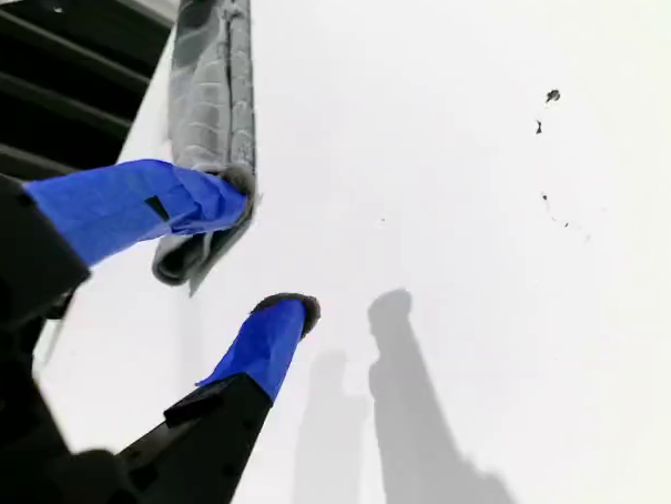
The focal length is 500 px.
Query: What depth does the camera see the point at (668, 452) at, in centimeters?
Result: Approximately 9 cm
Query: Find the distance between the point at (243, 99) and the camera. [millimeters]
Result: Approximately 322 mm
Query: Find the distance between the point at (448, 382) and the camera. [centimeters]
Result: Approximately 13 cm
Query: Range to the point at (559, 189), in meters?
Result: Approximately 0.12 m
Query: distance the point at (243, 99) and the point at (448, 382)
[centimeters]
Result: Approximately 25 cm
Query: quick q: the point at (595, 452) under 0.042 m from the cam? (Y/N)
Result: N
